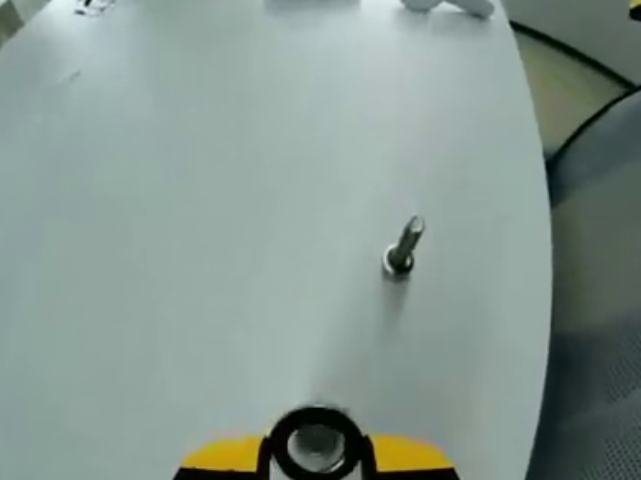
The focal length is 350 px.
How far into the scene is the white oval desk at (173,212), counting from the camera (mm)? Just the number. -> 249
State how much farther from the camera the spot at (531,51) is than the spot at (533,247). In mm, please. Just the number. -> 1387
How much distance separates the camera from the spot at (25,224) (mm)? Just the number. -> 257
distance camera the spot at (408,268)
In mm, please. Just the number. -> 211
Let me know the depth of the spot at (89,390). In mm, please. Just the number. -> 191
